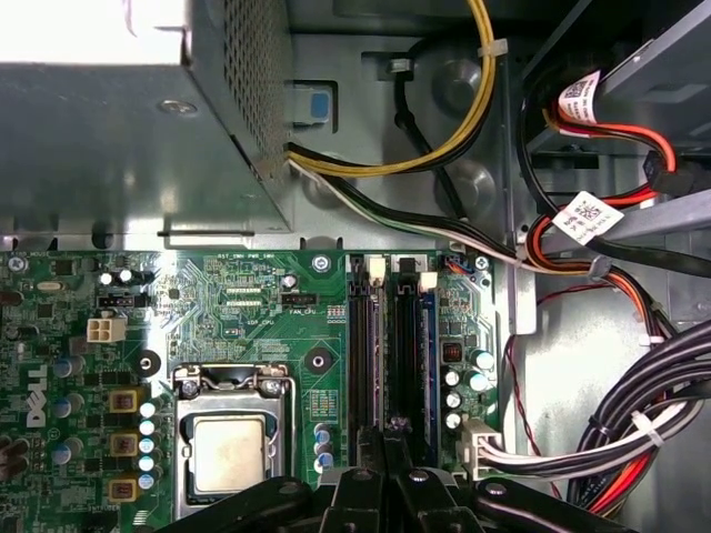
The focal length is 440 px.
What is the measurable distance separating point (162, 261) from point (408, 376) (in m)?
0.119

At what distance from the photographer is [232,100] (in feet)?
0.274

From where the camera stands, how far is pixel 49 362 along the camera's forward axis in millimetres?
190

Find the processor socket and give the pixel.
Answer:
(229, 449)

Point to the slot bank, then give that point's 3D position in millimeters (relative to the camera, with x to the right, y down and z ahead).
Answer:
(360,355), at (3, 36, 192)

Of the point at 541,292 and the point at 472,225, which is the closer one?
the point at 472,225

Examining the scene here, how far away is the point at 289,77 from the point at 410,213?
0.080 metres

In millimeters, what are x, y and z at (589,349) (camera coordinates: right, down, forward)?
(117, 38, 218)

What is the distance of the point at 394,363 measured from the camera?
0.188 m

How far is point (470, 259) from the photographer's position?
0.200m

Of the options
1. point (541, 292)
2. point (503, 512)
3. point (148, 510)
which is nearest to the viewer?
point (503, 512)

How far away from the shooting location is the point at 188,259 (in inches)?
7.73

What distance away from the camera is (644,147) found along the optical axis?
0.666ft

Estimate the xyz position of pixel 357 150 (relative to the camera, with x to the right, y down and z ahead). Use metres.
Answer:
(0.002, -0.059, 0.214)

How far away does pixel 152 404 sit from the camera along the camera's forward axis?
185 mm

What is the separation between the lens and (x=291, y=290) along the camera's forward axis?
0.198 metres

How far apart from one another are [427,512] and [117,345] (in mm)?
160

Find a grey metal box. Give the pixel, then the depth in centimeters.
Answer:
(123,144), 8.7 centimeters

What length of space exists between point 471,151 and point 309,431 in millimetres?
153

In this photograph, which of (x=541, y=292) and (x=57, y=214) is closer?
(x=57, y=214)
